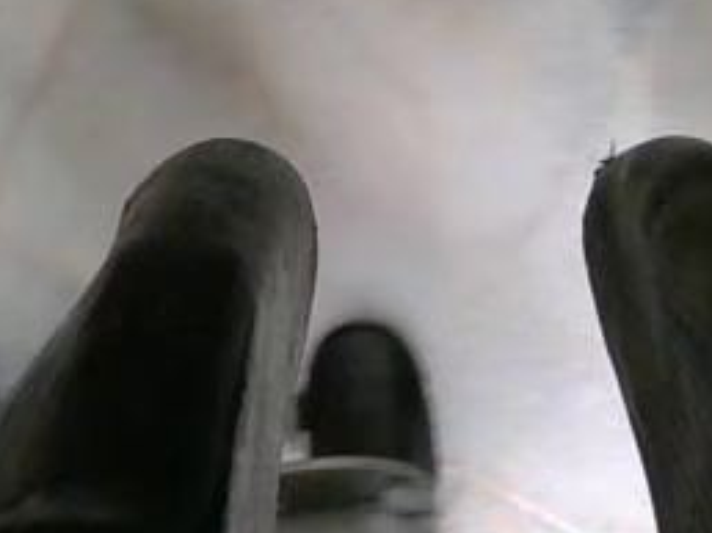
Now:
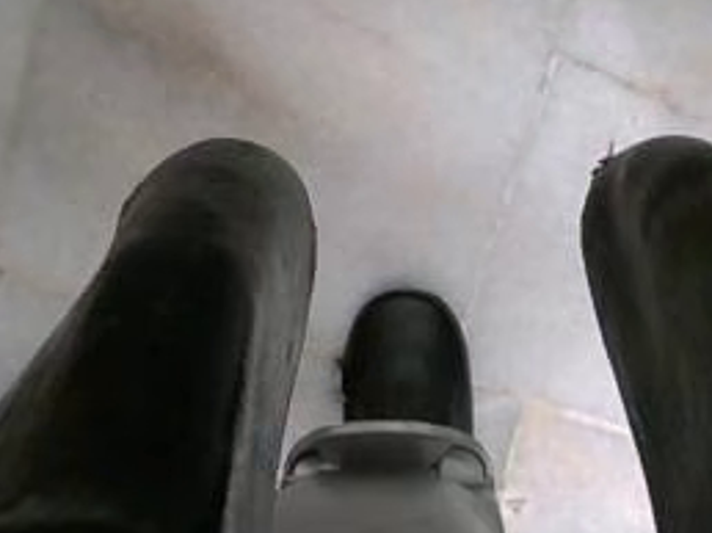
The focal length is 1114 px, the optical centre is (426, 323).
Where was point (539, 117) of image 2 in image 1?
[549, 205]
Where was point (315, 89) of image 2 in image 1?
[339, 127]
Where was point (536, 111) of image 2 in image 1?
[548, 199]
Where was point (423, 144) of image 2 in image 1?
[431, 205]
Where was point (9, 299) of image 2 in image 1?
out of view
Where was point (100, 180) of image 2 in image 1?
[106, 165]
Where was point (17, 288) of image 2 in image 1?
[0, 250]
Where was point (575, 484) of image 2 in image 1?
out of view
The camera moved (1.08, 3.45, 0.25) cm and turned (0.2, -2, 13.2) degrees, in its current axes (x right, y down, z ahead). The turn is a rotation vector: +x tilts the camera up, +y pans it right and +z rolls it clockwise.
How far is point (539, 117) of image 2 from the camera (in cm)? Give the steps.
In image 1: (549, 205)
Lens distortion: small
Corrected for the turn = (549, 205) rotated by (-0.2, 2, -13.2) degrees = (558, 179)
Shift in y = 179 - 117 = 62 px
Pixels from centre = 179 - 323 = -144 px
Depth = (focal length * move down - pixels from centre * move ahead) / shift = (1114 * 3.45 - (-144) * 0.25) / 62 = (3843.3 - (-36)) / 62 = 3879.3 / 62 = 62.6 cm
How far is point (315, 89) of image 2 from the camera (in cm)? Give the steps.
In image 1: (339, 127)
Lens distortion: small
Corrected for the turn = (339, 127) rotated by (-0.2, 2, -13.2) degrees = (336, 152)
Shift in y = 152 - 89 = 63 px
Pixels from centre = 152 - 323 = -171 px
Depth = (focal length * move down - pixels from centre * move ahead) / shift = (1114 * 3.45 - (-171) * 0.25) / 63 = (3843.3 - (-42.75)) / 63 = 3886.05 / 63 = 61.7 cm
